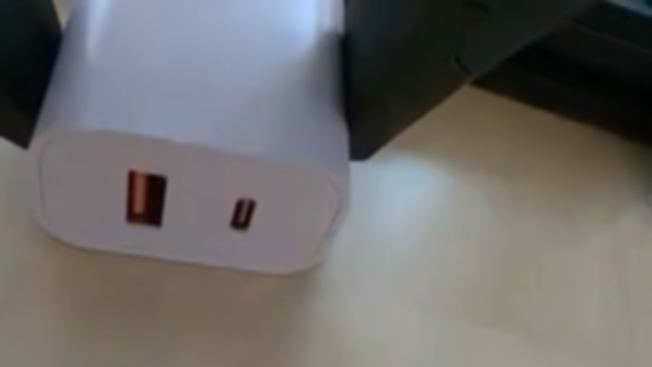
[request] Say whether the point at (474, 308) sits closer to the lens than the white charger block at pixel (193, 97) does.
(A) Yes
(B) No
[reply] B
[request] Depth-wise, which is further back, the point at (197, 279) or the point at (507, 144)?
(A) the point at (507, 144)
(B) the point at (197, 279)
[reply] A
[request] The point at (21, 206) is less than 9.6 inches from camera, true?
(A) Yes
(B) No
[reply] A
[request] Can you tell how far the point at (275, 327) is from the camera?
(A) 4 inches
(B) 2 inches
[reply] A
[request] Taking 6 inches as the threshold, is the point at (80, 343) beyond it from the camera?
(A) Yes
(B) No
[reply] B
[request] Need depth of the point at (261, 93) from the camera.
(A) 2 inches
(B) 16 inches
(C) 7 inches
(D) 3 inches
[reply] D
